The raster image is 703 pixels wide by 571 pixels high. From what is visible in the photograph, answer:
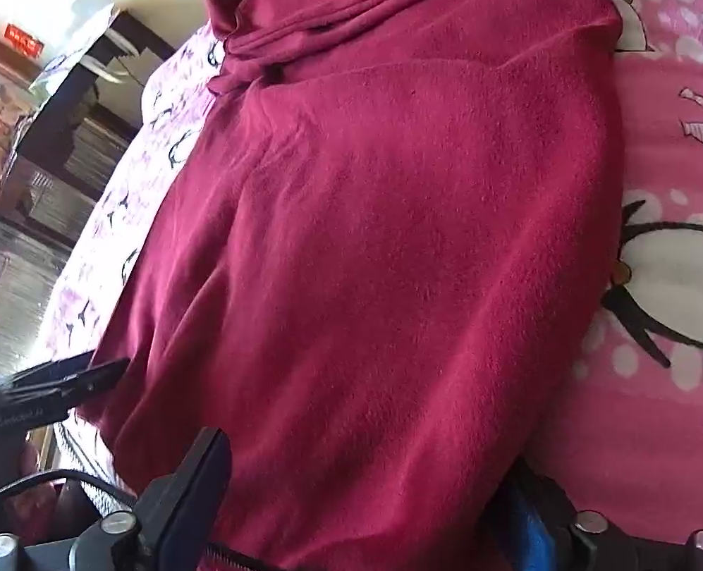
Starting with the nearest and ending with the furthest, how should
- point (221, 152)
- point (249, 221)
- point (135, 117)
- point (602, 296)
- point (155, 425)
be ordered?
point (602, 296), point (155, 425), point (249, 221), point (221, 152), point (135, 117)

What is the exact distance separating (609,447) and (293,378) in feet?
0.37

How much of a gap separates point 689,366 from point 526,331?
0.05m

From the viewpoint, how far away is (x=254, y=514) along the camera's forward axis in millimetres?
135

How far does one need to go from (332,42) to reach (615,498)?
1.011ft

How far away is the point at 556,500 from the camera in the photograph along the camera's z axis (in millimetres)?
79

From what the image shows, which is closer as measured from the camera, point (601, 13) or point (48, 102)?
point (601, 13)

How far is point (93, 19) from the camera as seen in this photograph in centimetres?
146.6

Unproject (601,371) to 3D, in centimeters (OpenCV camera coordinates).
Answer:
(6.7, 2.2, 10.1)

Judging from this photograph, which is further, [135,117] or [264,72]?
[135,117]

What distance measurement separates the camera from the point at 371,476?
12.0 cm

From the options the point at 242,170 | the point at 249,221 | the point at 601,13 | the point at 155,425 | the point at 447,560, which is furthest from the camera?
the point at 242,170

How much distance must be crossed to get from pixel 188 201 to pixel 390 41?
0.19 m

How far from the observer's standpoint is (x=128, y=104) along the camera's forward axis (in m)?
2.08

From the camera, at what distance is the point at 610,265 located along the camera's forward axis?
0.337 feet

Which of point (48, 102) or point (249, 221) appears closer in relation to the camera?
point (249, 221)

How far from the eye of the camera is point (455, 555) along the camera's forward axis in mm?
89

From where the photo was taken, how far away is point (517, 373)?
0.10 m

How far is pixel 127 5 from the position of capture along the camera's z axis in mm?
1440

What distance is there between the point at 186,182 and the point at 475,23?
254 millimetres

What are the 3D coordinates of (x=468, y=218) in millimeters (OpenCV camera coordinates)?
(38, -22, 138)

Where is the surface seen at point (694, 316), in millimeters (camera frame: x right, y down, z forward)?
(94, 6, 92)

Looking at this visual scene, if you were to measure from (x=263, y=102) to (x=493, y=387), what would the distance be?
0.836 ft
